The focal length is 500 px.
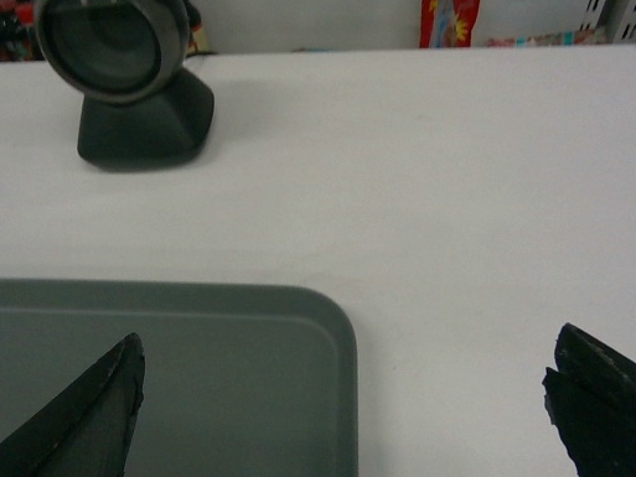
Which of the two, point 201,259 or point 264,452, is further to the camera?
point 201,259

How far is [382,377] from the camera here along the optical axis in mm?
250

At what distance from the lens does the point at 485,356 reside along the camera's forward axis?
0.839 feet

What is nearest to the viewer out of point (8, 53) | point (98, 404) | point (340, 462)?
point (98, 404)

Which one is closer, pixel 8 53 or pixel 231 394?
pixel 231 394

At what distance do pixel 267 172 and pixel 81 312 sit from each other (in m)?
0.159

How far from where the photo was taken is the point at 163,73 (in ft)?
1.097

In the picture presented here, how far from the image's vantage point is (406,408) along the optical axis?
0.783ft

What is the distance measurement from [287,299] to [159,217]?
127 millimetres

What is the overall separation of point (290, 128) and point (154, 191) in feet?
0.392

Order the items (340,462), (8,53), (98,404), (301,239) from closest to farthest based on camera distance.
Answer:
(98,404)
(340,462)
(301,239)
(8,53)

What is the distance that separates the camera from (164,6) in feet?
1.021

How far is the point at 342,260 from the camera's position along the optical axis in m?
0.302

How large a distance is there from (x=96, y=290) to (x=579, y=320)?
0.265 metres

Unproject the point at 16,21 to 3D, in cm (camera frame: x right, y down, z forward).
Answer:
(-51.0, -36.8, 81.0)

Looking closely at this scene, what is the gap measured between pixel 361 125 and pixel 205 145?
126mm

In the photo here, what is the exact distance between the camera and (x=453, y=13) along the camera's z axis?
0.824 m

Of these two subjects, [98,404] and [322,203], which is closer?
[98,404]

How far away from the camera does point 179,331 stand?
0.268 metres

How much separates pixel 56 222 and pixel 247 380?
0.639ft

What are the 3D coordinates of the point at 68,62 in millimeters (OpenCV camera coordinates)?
(-170, -120, 328)

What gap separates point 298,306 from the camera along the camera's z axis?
0.266m

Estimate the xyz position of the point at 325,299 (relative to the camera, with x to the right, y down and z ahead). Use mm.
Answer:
(4, 31, 257)
